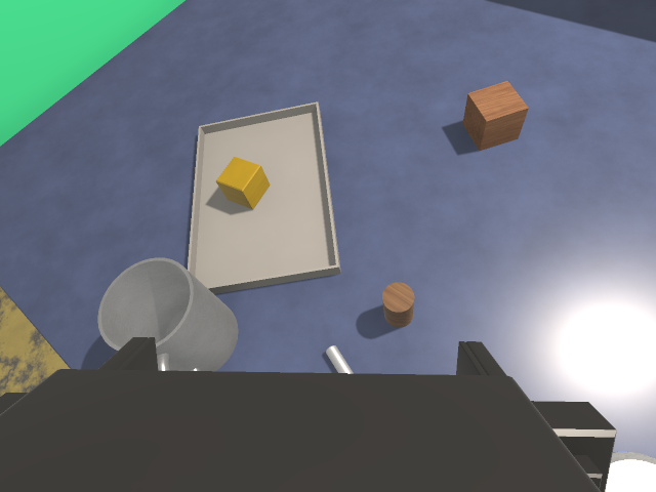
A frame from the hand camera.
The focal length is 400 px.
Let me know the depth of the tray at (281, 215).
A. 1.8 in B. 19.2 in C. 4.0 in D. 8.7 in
B
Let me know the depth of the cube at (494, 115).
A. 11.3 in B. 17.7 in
B
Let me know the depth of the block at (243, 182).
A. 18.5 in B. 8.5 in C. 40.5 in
A
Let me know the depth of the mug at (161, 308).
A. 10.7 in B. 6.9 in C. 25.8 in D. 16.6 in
D
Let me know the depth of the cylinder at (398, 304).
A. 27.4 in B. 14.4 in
B
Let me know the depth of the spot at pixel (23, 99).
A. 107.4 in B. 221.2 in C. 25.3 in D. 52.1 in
C
